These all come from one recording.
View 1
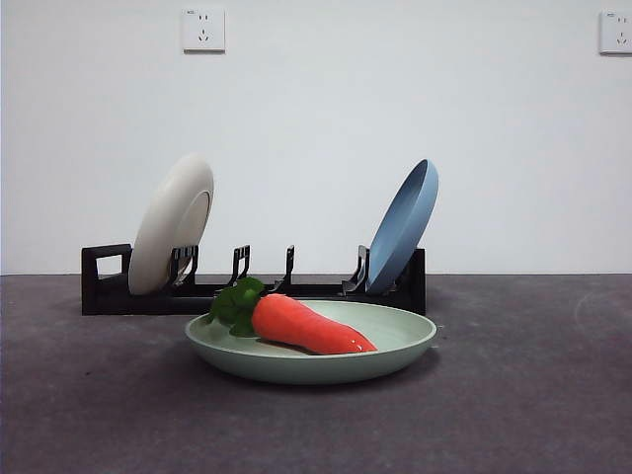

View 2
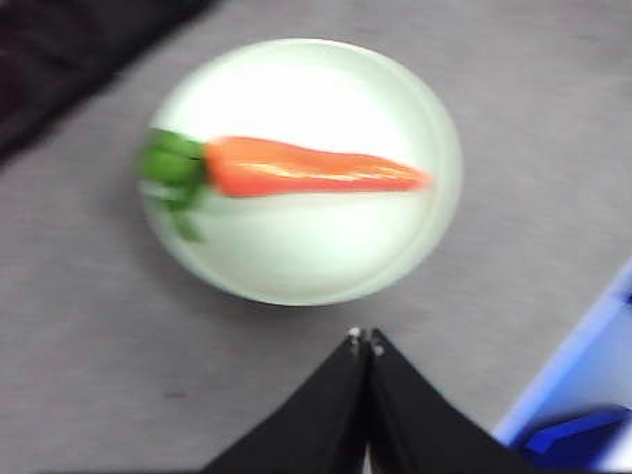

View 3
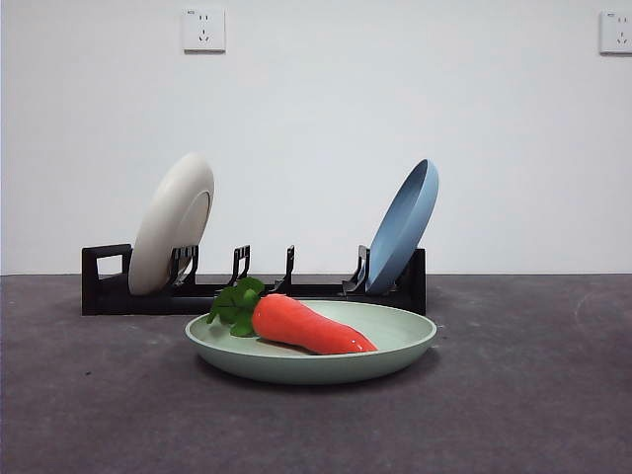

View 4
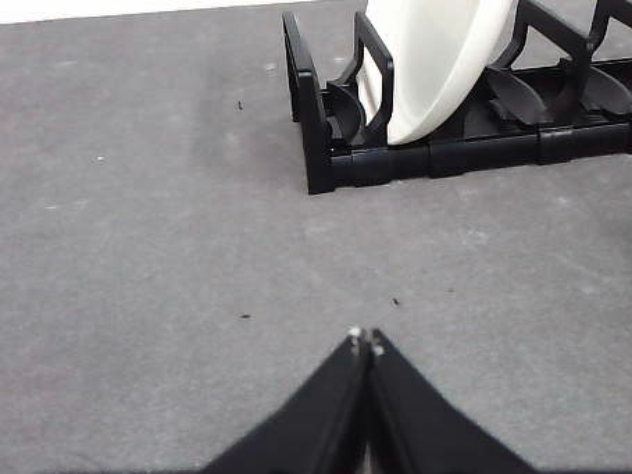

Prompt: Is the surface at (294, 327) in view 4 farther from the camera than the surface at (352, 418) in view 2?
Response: Yep

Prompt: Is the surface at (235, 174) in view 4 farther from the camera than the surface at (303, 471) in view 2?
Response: Yep

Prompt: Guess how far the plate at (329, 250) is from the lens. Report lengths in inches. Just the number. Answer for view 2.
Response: 16.0

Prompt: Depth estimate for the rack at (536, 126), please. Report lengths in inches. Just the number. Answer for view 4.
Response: 15.6

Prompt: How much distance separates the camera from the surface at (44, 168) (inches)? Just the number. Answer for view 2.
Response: 18.2

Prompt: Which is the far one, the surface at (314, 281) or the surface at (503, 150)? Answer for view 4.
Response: surface at (503, 150)

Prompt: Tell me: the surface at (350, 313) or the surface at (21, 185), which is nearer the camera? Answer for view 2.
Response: surface at (350, 313)

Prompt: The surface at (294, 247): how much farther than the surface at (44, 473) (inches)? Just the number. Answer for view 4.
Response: 3.9

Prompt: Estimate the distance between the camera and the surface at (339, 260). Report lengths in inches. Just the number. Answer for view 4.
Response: 13.0

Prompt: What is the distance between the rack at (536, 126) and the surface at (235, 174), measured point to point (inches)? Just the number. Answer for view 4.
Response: 7.7

